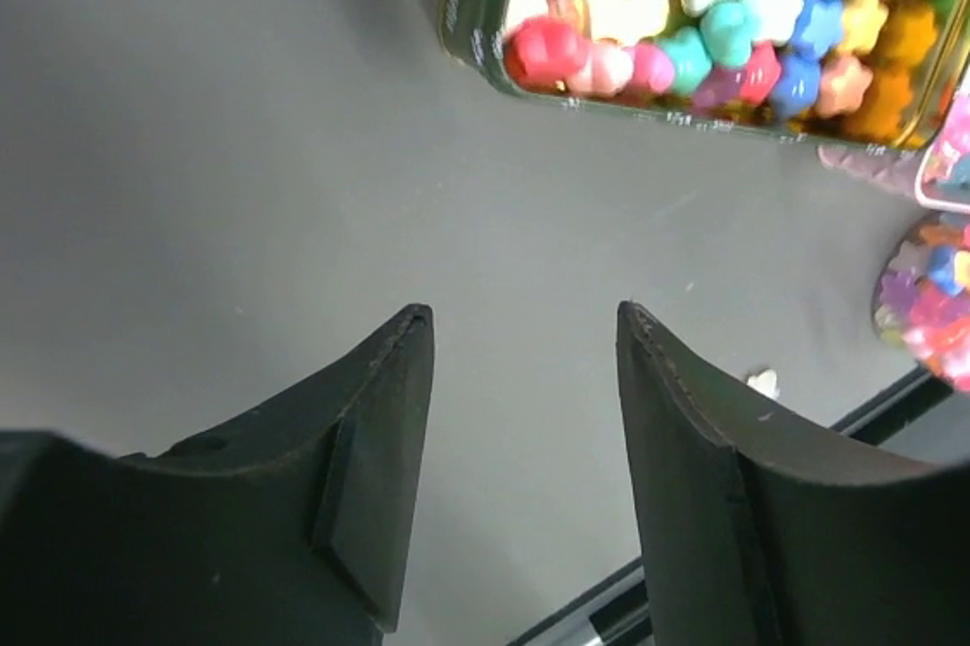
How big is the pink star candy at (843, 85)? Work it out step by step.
True size ~ 2.2 cm
Opposite edges: (829, 116), (855, 59)
Size in the image = sqrt((855 - 829)**2 + (116 - 59)**2) = 63 px
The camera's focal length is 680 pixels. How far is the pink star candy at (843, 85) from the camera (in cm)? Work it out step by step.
Distance = focal length * true size / size in the image = 680 * 2.2 / 63 = 23.7 cm
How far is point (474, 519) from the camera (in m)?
0.300
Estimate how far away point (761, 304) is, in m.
0.312
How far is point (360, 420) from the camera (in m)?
0.088
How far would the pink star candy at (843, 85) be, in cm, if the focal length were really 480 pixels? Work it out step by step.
Distance = focal length * true size / size in the image = 480 * 2.2 / 63 = 16.8 cm
